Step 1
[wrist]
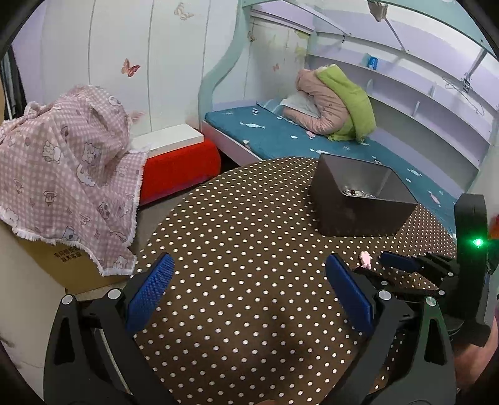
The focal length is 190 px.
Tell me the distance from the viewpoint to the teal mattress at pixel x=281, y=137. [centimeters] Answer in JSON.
{"value_cm": 112.9}
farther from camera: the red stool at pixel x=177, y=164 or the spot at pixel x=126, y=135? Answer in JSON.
{"value": "red stool at pixel x=177, y=164"}
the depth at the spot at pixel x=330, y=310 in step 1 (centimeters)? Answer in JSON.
{"value_cm": 15.5}
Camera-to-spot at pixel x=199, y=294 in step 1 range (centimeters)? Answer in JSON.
{"value_cm": 16.0}
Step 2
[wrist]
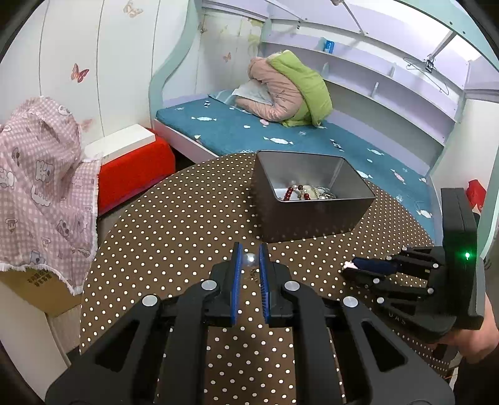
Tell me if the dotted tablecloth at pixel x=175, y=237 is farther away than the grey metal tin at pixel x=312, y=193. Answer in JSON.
{"value": false}
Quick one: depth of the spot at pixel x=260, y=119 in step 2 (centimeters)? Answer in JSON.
{"value_cm": 126.8}
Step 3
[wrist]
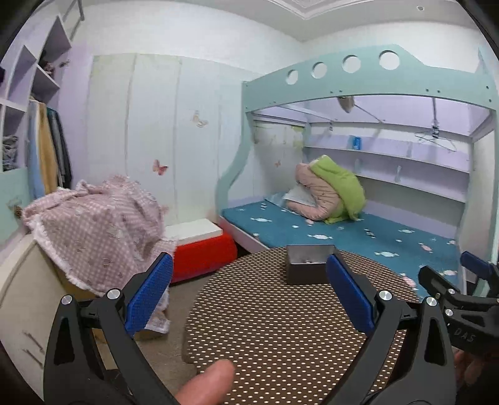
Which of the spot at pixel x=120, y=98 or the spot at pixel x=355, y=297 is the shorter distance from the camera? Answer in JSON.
{"value": "spot at pixel x=355, y=297"}
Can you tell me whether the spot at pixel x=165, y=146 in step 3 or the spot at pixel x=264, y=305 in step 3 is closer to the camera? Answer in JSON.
{"value": "spot at pixel x=264, y=305 in step 3"}
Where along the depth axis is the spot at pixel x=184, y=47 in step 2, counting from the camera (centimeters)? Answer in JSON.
{"value_cm": 99.6}
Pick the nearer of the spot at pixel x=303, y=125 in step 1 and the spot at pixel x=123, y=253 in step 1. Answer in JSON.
{"value": "spot at pixel x=123, y=253 in step 1"}
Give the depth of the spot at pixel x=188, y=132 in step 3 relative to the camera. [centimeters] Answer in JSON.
{"value_cm": 144.1}
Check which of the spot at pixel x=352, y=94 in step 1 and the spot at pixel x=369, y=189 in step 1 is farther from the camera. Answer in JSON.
{"value": "spot at pixel x=352, y=94 in step 1"}
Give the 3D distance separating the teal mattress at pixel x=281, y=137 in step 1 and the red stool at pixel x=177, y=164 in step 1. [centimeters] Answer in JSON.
{"value_cm": 65.4}
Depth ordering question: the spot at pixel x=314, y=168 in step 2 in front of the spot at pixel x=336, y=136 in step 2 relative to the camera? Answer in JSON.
{"value": true}
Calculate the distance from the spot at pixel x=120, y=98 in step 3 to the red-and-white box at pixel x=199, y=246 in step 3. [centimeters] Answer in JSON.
{"value_cm": 129.4}
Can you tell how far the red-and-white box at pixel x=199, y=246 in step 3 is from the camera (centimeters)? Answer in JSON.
{"value_cm": 134.3}
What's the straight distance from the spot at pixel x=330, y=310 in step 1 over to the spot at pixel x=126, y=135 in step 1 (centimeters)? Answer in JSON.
{"value_cm": 108.0}
